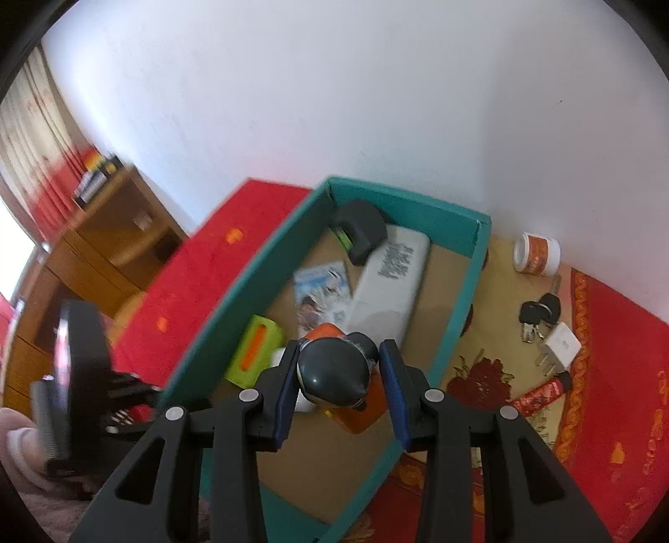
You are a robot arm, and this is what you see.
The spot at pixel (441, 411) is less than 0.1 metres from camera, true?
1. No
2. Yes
2.

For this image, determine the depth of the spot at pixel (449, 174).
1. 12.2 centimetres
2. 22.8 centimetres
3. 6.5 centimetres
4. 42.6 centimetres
2.

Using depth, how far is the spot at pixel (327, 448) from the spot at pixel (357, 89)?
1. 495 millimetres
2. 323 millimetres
2.

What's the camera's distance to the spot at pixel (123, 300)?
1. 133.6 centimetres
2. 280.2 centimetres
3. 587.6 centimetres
1.

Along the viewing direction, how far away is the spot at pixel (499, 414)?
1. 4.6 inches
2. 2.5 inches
2.

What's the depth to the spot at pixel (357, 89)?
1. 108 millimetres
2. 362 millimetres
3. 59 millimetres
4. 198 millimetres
4.

